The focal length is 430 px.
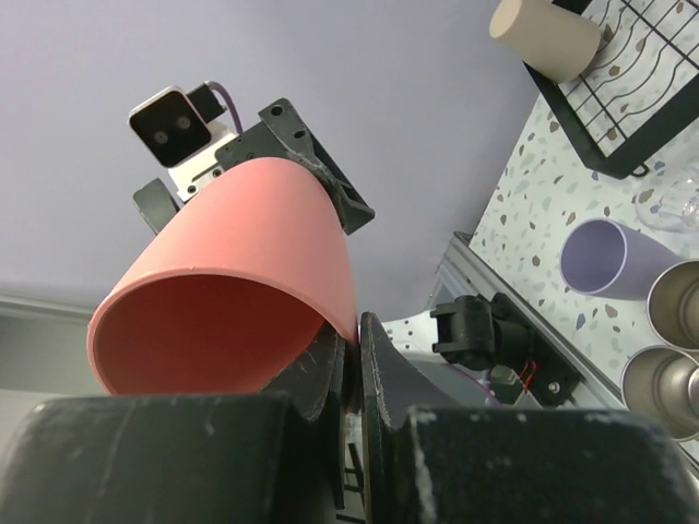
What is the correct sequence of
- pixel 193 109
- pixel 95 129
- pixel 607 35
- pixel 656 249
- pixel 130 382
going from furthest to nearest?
pixel 95 129 → pixel 607 35 → pixel 656 249 → pixel 193 109 → pixel 130 382

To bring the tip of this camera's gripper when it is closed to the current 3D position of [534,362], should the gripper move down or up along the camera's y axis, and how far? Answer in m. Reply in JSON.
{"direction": "down", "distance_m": 0.111}

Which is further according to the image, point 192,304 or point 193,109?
point 193,109

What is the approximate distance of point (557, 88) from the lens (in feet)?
2.011

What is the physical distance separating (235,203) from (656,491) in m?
0.126

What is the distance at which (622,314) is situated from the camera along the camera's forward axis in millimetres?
493

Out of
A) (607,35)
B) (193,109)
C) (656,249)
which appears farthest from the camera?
(607,35)

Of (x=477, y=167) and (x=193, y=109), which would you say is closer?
(x=193, y=109)

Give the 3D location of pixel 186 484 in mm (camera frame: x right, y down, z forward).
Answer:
(-12, 15, 30)

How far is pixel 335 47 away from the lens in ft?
2.108

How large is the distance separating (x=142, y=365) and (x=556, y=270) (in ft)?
1.896

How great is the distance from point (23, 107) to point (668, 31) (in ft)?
2.714

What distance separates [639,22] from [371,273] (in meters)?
0.555

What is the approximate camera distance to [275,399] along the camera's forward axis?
35mm

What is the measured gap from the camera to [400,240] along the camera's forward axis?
0.830 metres

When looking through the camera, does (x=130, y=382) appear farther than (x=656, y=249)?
No

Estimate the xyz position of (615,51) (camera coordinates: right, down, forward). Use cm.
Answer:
(33.6, -28.3, 55.4)

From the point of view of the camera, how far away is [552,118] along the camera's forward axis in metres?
0.663

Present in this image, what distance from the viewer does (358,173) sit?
745 mm

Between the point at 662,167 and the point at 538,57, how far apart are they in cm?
22.0

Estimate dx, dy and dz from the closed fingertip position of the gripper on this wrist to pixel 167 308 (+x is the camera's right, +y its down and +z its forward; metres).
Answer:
(-0.066, -0.004, 0.001)

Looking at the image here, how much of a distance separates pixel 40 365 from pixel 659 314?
8.858ft

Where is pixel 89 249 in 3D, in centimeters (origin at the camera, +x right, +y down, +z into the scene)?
(-44.4, -3.2, 70.3)

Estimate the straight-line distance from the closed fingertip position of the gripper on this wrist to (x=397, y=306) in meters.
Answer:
0.760

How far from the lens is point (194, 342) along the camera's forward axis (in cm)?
15.8

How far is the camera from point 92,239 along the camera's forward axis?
696mm

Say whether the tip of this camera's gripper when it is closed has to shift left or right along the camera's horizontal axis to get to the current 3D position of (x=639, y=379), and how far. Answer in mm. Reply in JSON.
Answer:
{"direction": "right", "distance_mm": 262}
